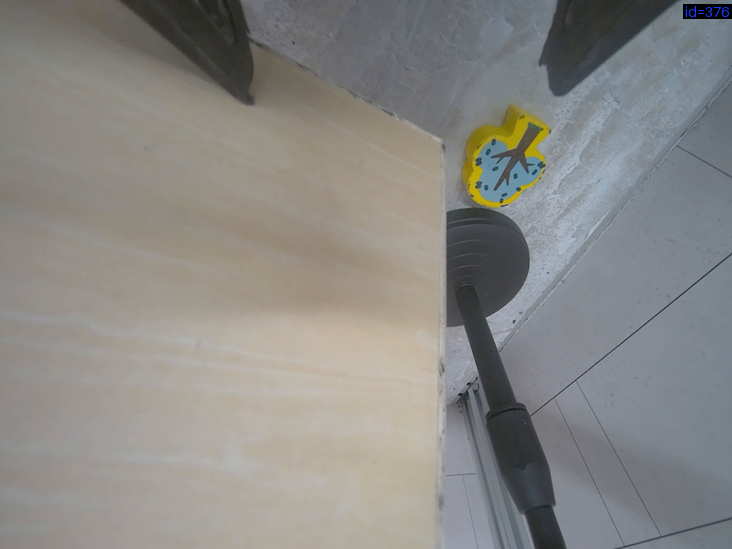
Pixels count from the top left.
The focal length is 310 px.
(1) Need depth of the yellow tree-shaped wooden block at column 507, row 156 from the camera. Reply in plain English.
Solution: Around 7.4 in.
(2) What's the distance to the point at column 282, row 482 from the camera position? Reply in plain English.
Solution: The depth is 2.8 in.
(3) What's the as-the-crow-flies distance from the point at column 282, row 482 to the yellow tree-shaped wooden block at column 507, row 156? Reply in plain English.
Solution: Just about 7.7 in.
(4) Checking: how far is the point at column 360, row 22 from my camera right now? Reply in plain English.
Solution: The camera is 5.6 in from the point at column 360, row 22.
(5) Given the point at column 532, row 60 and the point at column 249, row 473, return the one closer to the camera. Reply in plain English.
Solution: The point at column 249, row 473 sits closer.
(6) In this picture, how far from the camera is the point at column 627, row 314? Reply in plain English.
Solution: Approximately 10.5 in.
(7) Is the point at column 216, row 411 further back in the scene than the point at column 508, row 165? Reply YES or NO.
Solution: NO
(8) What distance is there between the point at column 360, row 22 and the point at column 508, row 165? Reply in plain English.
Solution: That's roughly 4.6 in.
